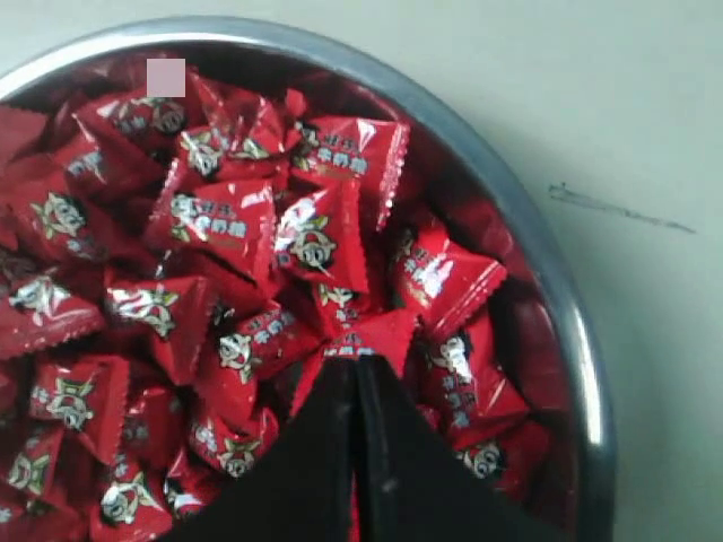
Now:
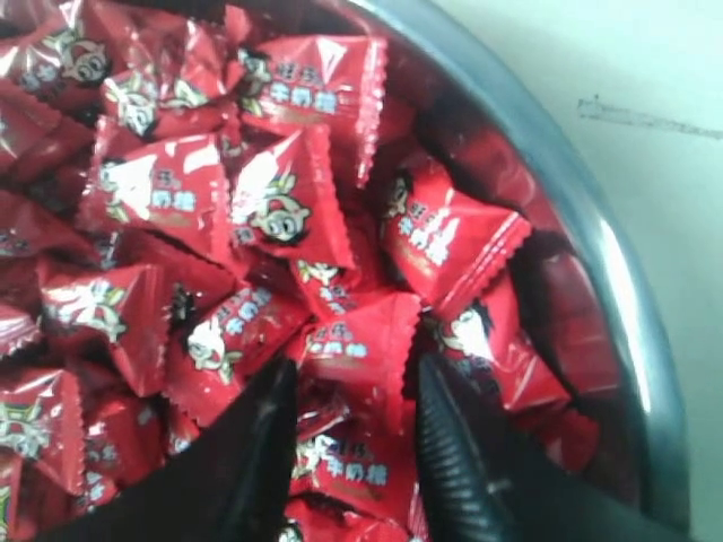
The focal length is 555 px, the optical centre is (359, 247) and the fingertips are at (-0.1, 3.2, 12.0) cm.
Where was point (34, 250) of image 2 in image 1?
[106, 257]
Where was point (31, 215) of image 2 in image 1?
[112, 229]
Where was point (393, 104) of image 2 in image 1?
[409, 172]
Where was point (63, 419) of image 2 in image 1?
[110, 397]
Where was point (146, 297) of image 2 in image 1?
[194, 303]
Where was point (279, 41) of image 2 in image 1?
[327, 118]
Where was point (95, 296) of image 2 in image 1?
[154, 297]
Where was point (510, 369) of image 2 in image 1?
[484, 386]
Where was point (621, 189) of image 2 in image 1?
[577, 255]
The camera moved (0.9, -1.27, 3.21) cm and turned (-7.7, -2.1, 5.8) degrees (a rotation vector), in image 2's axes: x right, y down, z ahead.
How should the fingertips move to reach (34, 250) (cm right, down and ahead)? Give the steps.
Match in image 1: (106, 257)
Lens distortion: small
Without the rotation = (106, 257) rotated by (7.7, 2.1, -5.8) degrees = (128, 207)
Disparity in x = 128 - 34 = 94 px
Pixels from centre = 128 - 359 = -231 px
Depth = (focal length × move right - pixels from centre × move ahead) / disparity = (555 × 0.9 - (-231) × 3.21) / 94 = (499.5 - (-741.51)) / 94 = 1241.01 / 94 = 13.2 cm
Right of the camera = (x - centre x) × depth / focal length = (34 - 359) × 13.2 / 555 = -7.7 cm
Down from the camera = (y - centre y) × depth / focal length = (250 - 247) × 13.2 / 555 = 0.1 cm
From the fingertips = (right, down, depth) - fingertips = (-7.7, 0.1, 13.2) - (-0.1, 3.2, 12.0) = (-7.6, -3.1, 1.2) cm
Between the fingers? no
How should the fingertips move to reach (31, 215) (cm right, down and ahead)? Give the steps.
Match in image 1: (112, 229)
Lens distortion: small
Without the rotation = (112, 229) rotated by (7.7, 2.1, -5.8) degrees = (129, 179)
Disparity in x = 129 - 31 = 98 px
Pixels from centre = 129 - 359 = -230 px
Depth = (focal length × move right - pixels from centre × move ahead) / disparity = (555 × 0.9 - (-230) × 3.21) / 98 = (499.5 - (-738.3)) / 98 = 1237.8 / 98 = 12.6 cm
Right of the camera = (x - centre x) × depth / focal length = (31 - 359) × 12.6 / 555 = -7.4 cm
Down from the camera = (y - centre y) × depth / focal length = (215 - 247) × 12.6 / 555 = -0.7 cm
From the fingertips = (right, down, depth) - fingertips = (-7.4, -0.7, 12.6) - (-0.1, 3.2, 12.0) = (-7.3, -3.9, 0.6) cm
Between the fingers? no
